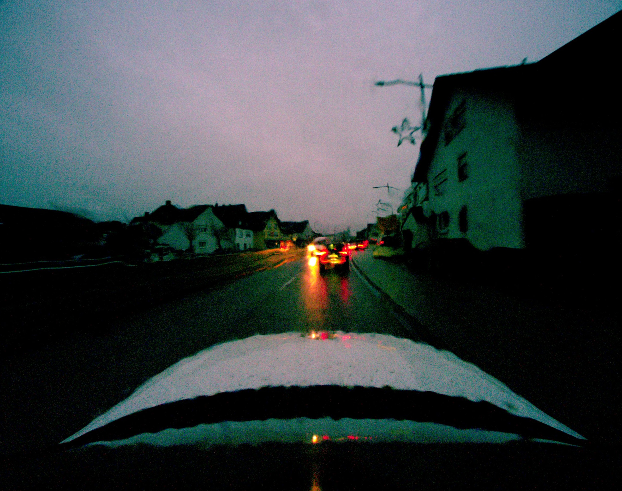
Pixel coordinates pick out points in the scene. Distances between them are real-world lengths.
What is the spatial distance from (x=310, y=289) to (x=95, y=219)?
1671 cm

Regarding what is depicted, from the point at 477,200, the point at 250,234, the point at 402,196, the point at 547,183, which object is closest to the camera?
the point at 547,183

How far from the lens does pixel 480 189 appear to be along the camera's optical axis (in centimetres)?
1134

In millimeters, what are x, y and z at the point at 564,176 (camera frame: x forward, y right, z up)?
(8489, 9081, 2455)

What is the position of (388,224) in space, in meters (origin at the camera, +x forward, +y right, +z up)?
(22.40, 7.00, 1.87)

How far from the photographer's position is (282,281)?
32.5 feet

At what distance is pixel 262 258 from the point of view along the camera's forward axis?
19.6 meters

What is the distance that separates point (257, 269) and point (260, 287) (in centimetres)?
699

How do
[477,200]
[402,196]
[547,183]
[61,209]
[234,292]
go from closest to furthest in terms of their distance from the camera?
[234,292] → [547,183] → [477,200] → [61,209] → [402,196]

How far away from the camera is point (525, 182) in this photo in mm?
8669

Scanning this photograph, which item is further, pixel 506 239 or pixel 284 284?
pixel 506 239

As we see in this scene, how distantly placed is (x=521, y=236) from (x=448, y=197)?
6.90m

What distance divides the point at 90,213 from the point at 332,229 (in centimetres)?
1588

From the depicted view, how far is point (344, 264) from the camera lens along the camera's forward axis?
13.1m

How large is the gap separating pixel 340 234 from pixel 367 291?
20.2ft

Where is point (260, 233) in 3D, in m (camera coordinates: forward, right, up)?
(67.31, -15.95, 3.06)

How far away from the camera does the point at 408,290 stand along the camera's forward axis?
7107 millimetres

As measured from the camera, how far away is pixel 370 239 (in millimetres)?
22820

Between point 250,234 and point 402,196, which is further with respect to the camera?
point 250,234

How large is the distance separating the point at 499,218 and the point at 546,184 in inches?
73.4

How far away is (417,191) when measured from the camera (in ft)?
125

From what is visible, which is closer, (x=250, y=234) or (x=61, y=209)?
(x=61, y=209)

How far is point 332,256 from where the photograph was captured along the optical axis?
1327 centimetres
